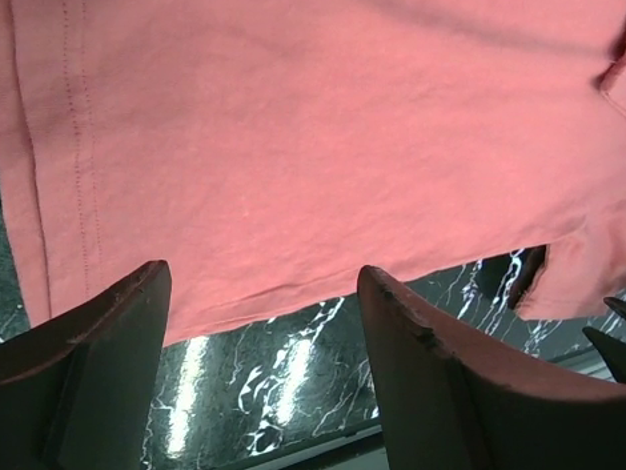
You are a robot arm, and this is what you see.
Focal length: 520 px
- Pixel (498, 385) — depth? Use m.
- ~0.067m
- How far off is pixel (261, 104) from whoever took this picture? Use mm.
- ~220mm
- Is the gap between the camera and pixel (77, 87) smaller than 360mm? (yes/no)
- yes
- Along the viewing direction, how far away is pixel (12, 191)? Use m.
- ~0.177m
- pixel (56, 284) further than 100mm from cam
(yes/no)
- yes
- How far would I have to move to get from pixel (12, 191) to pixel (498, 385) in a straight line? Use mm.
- ~175mm
